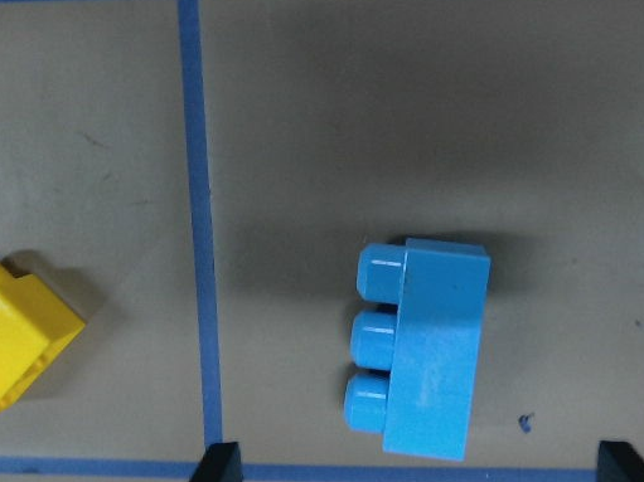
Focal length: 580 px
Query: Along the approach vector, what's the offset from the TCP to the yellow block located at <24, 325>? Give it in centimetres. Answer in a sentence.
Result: To be level with the yellow block located at <24, 325>, the gripper must still advance 10.5 centimetres.
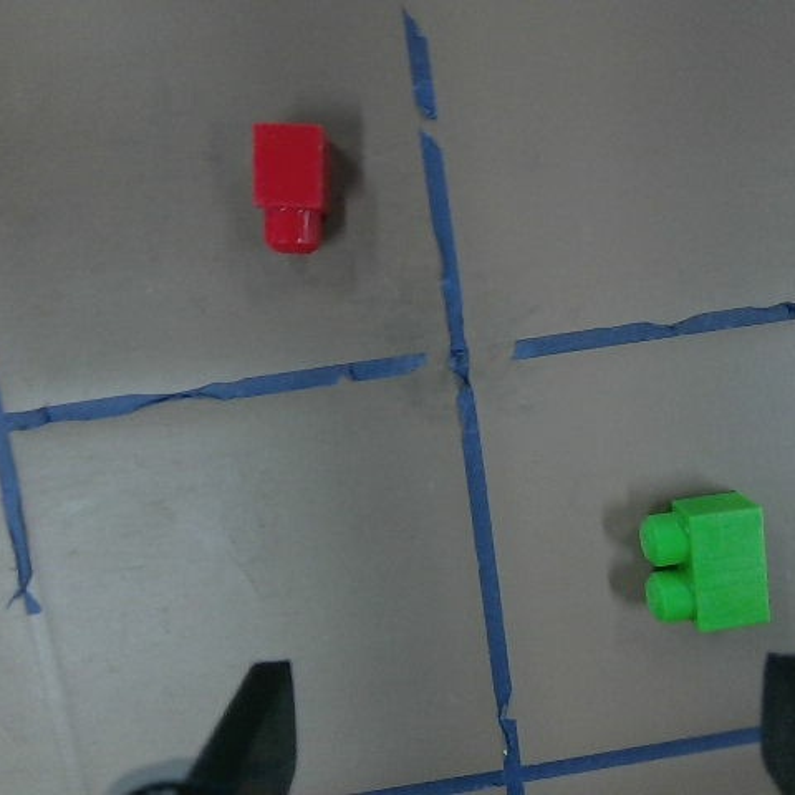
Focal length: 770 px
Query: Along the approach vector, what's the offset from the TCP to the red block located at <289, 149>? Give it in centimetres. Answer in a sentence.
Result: To be level with the red block located at <289, 149>, the gripper must still advance 20.8 centimetres.
